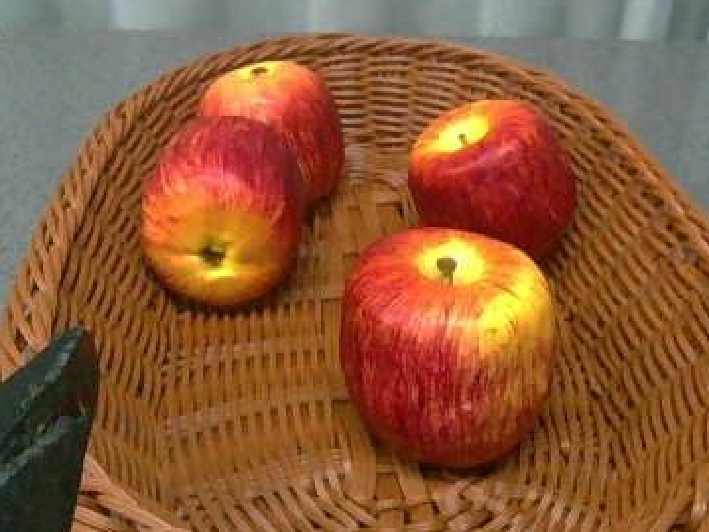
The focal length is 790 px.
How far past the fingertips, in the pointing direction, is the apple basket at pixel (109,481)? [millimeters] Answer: Something like 44 millimeters.
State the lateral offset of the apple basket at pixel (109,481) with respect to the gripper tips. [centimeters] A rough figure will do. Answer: Approximately 6 centimeters to the left.
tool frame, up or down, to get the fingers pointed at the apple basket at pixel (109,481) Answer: It's down.
